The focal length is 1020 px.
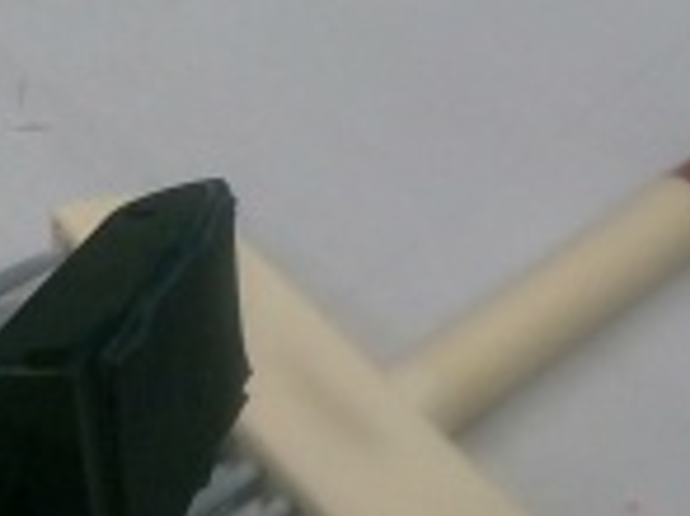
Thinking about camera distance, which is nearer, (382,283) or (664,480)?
(664,480)

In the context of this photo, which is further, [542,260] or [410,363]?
[542,260]

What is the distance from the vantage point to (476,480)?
20.0cm

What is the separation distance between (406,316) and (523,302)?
2.9cm

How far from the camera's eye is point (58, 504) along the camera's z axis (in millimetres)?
71

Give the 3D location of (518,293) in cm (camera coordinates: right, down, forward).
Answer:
(4.3, 0.9, 24.8)

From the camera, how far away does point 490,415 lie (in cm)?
23.7

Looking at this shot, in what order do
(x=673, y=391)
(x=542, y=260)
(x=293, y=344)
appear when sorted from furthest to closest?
(x=542, y=260) > (x=673, y=391) > (x=293, y=344)

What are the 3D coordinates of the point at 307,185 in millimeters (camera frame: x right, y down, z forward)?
(-9, -20, 279)

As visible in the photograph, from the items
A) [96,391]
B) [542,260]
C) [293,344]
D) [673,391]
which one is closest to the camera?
[96,391]

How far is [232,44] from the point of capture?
318mm

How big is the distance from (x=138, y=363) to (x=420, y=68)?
26.2cm

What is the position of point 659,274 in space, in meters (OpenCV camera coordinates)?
(0.085, 0.005, 0.269)

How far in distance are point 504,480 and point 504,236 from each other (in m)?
0.077

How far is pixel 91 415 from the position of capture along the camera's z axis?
0.232 ft

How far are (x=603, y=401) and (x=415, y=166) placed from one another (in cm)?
8.8

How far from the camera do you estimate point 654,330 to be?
0.262m

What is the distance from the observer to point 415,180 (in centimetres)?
28.8

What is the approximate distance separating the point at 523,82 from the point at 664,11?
0.087 meters

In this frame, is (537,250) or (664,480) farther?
(537,250)

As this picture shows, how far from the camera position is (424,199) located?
283 mm

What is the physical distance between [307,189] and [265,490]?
0.330 ft

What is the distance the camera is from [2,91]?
28.5 cm
